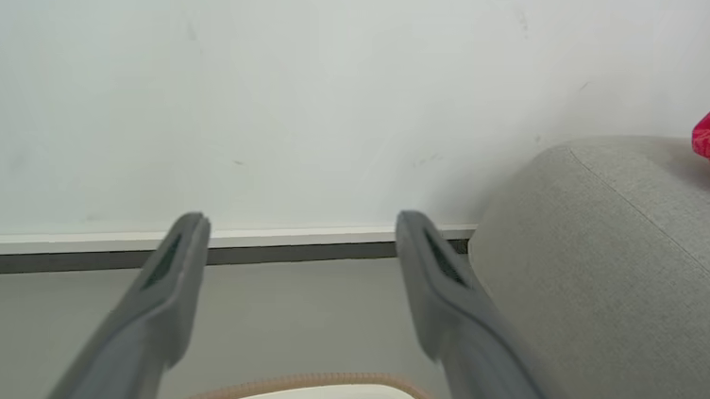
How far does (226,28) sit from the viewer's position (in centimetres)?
50.9

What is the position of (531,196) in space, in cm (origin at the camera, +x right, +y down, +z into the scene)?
(22.5, -0.4, 62.7)

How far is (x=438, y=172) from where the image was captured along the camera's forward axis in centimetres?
76.9

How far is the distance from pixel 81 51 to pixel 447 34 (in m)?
0.447

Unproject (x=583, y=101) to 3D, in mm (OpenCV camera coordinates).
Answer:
(359, -156, 773)

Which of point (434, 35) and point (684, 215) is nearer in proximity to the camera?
point (684, 215)

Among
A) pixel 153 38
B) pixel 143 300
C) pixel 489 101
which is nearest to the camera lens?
pixel 143 300

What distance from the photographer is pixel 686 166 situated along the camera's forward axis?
57.7cm

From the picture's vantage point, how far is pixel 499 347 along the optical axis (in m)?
0.074

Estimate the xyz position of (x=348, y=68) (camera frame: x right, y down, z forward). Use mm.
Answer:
(-8, -170, 596)

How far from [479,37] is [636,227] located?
0.300 meters

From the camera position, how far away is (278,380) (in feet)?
1.453

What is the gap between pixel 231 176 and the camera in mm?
639

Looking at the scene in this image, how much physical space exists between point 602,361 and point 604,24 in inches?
18.14

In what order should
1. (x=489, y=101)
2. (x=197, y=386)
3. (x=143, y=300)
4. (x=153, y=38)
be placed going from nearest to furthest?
(x=143, y=300) < (x=153, y=38) < (x=197, y=386) < (x=489, y=101)

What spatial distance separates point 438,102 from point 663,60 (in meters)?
0.382

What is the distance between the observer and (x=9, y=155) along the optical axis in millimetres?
508

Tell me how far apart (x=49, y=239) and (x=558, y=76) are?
0.776 meters

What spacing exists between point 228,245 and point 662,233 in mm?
544

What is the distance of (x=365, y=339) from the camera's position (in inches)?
27.63

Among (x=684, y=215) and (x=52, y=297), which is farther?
(x=52, y=297)

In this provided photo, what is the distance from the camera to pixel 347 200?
2.436ft

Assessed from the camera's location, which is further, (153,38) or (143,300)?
(153,38)
